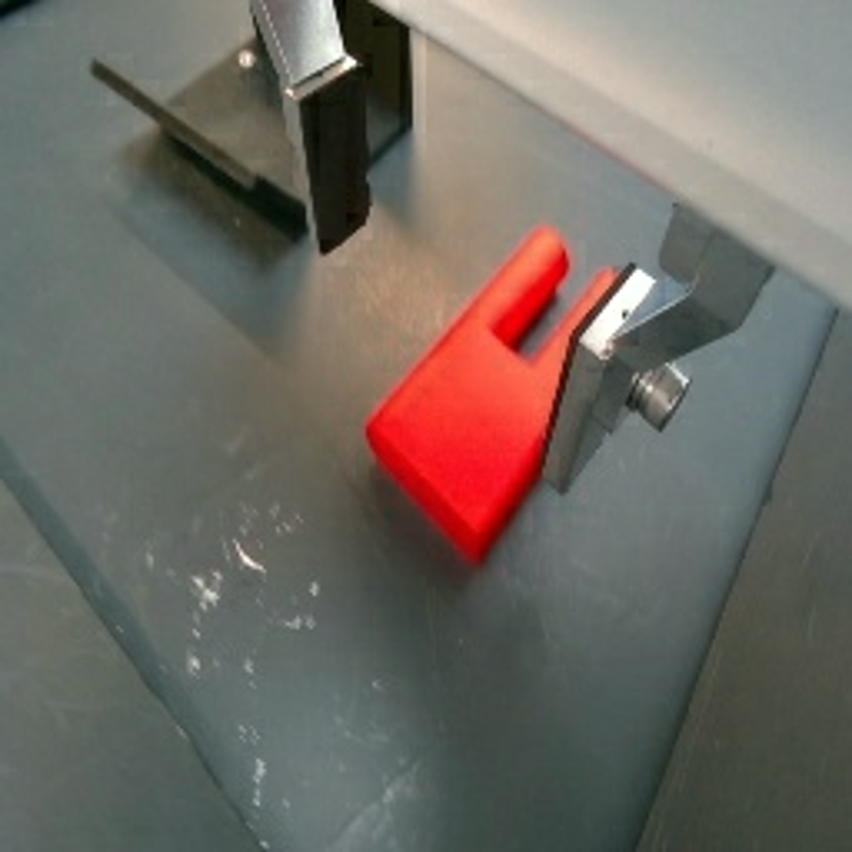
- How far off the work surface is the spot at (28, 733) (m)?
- 0.031 meters
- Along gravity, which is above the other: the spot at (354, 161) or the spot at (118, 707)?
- the spot at (354, 161)
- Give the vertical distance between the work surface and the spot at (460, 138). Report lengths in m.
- 0.000 meters
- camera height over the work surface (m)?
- 0.164 meters
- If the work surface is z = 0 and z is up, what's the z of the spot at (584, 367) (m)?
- 0.080 meters
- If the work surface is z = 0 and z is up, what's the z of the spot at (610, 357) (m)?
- 0.084 meters
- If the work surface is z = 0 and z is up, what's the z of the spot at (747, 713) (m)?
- 0.020 meters
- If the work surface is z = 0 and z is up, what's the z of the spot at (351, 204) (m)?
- 0.058 meters
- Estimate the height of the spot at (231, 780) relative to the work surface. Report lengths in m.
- 0.000 meters
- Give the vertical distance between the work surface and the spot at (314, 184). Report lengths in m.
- 0.068 meters
